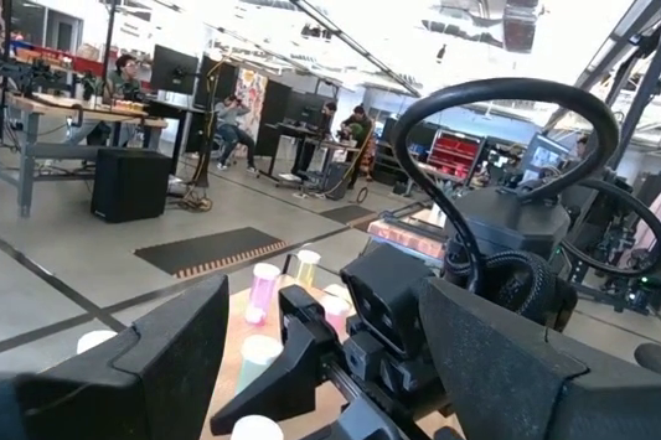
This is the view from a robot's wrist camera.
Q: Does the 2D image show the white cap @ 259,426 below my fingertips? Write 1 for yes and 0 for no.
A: 1
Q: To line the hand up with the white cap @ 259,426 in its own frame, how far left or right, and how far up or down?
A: 30 mm left, 115 mm down
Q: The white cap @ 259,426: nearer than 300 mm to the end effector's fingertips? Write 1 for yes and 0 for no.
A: 1
